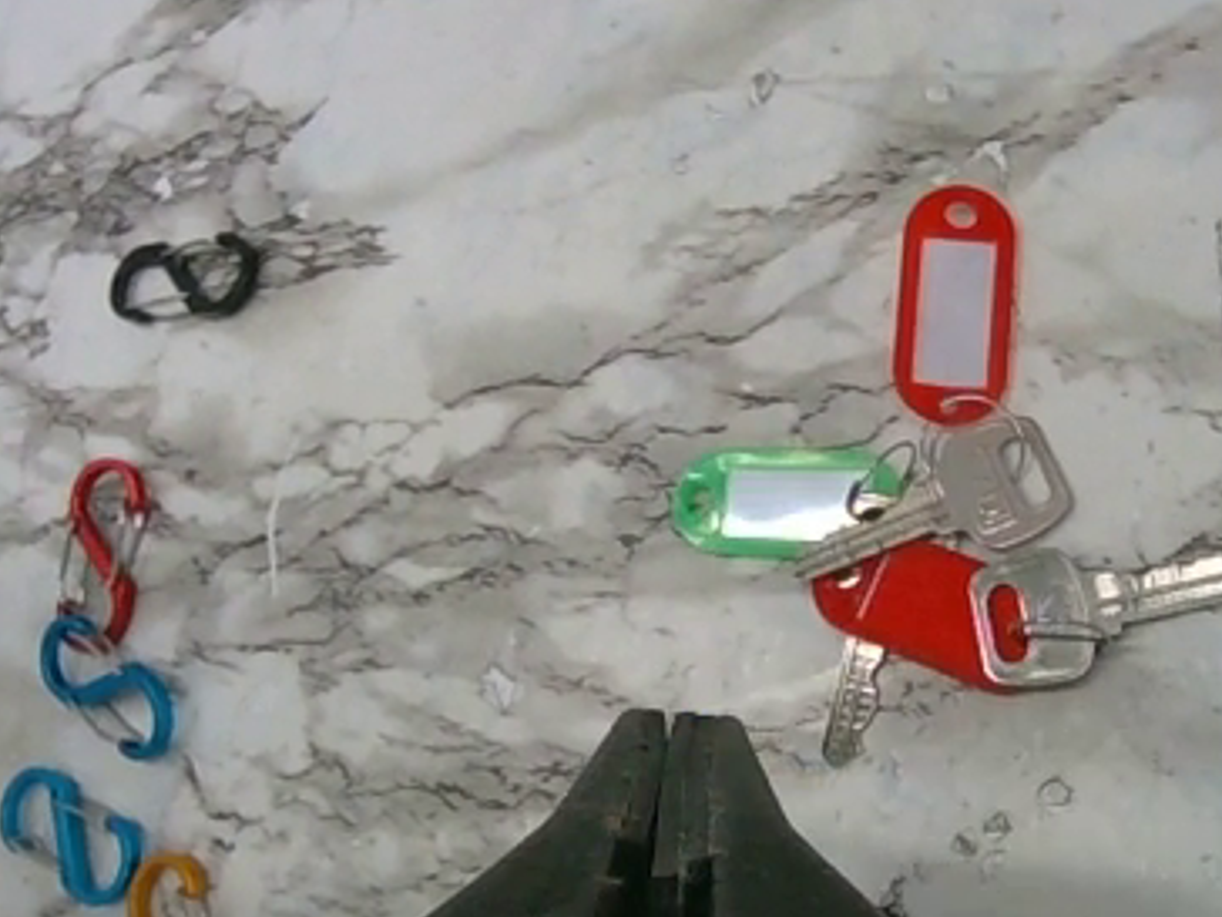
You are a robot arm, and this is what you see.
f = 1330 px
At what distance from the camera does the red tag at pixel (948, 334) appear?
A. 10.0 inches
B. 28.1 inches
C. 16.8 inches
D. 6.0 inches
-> A.
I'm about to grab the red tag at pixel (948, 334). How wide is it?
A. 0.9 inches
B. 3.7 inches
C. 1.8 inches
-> A.
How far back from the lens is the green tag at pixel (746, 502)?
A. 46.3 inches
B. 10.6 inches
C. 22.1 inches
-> B.
